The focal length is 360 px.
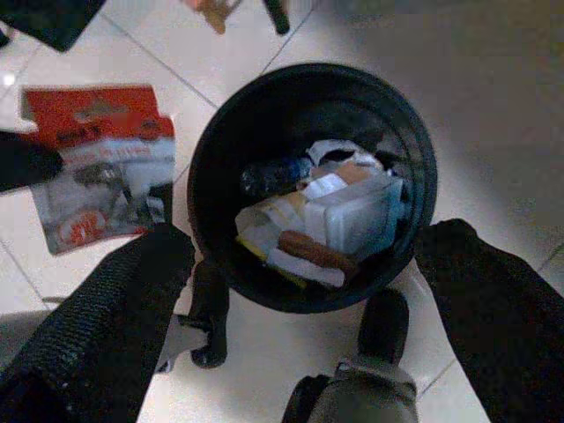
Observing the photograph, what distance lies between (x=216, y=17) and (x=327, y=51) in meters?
0.226

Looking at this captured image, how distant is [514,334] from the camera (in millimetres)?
67

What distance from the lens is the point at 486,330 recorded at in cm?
7.5

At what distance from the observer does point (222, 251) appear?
429 millimetres

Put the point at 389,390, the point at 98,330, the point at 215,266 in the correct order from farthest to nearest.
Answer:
1. the point at 215,266
2. the point at 389,390
3. the point at 98,330

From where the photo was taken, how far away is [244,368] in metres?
0.592

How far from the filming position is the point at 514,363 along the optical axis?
0.219ft

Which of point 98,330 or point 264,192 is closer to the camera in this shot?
point 98,330

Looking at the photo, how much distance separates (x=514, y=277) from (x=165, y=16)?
2.570ft

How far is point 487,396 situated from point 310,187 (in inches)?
15.60

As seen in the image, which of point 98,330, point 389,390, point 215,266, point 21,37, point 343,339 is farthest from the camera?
point 21,37

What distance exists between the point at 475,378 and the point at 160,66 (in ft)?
2.440

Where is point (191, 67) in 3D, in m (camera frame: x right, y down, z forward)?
(-0.173, -0.263, 0.672)

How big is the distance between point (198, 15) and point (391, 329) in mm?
645

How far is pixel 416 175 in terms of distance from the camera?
41.1 cm

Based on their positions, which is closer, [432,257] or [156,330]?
[156,330]

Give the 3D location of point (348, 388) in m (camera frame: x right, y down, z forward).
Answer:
(0.044, 0.122, 0.238)

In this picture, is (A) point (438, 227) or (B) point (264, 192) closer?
(A) point (438, 227)

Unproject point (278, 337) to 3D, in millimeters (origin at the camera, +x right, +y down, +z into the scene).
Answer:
(-7, 212, 579)

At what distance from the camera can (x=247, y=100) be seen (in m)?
0.429

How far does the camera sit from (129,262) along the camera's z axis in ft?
0.249

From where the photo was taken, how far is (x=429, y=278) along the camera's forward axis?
0.100 metres
